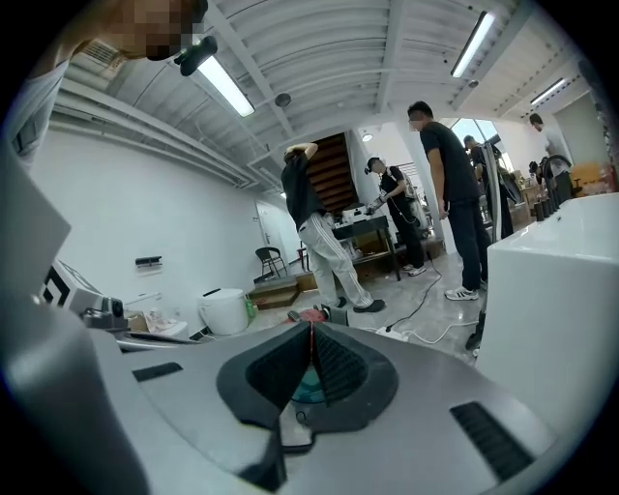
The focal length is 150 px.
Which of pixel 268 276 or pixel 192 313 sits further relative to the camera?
pixel 268 276

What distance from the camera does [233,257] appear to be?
2.46m

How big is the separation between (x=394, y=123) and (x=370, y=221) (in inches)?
90.39

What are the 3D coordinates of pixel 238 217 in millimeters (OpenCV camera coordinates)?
(-1554, -681, 2888)

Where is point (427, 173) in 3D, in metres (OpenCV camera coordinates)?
(1.866, -1.225, 1.857)

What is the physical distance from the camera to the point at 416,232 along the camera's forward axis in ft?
5.45

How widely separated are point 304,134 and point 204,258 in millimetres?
2588

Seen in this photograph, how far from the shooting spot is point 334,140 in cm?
256.7

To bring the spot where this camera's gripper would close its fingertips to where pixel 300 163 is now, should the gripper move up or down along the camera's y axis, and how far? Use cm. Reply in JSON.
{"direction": "up", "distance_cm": 83.4}

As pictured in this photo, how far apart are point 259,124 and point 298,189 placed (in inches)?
68.77

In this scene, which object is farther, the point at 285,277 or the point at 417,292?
the point at 285,277

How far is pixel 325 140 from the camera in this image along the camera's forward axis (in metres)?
2.56

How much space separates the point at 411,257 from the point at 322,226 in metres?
1.35

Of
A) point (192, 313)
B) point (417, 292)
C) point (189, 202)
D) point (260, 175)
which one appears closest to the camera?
point (417, 292)

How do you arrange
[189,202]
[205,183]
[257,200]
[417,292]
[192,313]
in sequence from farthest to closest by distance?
[257,200], [205,183], [189,202], [192,313], [417,292]

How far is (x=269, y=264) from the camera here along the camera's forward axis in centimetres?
327.8

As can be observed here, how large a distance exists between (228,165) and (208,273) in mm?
1870

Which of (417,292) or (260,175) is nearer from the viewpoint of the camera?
(417,292)

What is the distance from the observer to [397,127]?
2012mm

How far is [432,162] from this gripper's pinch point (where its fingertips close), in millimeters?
1276

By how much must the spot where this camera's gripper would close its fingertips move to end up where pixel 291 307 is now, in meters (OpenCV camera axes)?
(-0.261, 0.735, 1.766)

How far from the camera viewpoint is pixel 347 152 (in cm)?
282.2

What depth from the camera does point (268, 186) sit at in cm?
364.2

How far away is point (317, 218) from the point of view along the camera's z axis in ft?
4.27

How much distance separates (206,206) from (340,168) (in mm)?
2934

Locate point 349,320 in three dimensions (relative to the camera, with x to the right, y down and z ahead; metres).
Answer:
(0.334, 0.629, 1.195)

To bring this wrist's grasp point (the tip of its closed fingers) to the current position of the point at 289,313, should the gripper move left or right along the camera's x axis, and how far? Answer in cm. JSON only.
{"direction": "left", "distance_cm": 9.1}
